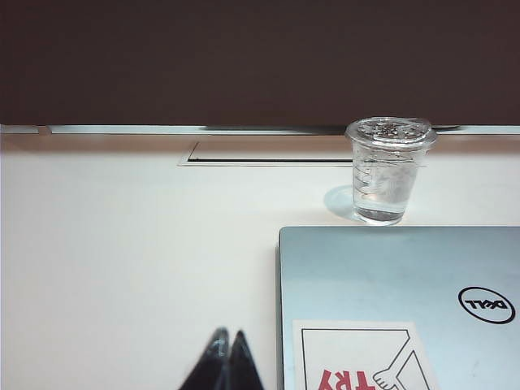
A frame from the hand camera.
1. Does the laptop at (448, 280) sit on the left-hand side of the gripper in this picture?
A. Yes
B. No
B
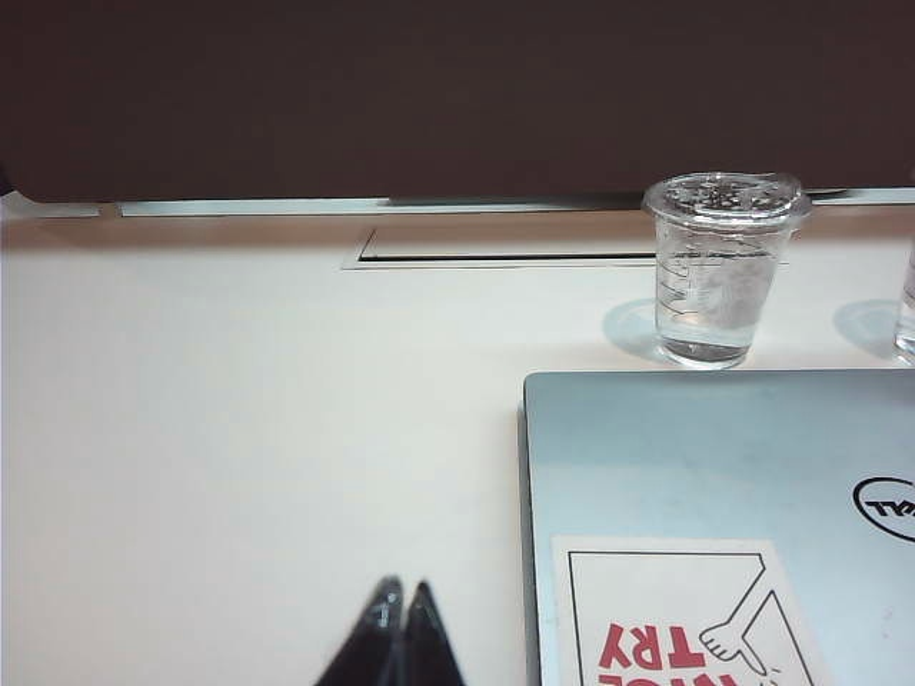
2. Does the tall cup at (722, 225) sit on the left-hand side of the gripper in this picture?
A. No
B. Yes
A
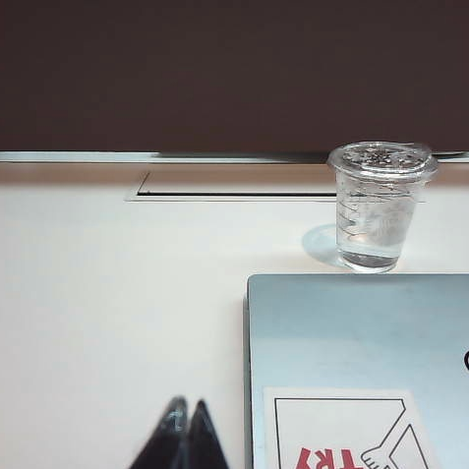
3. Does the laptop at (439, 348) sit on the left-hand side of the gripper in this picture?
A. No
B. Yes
A
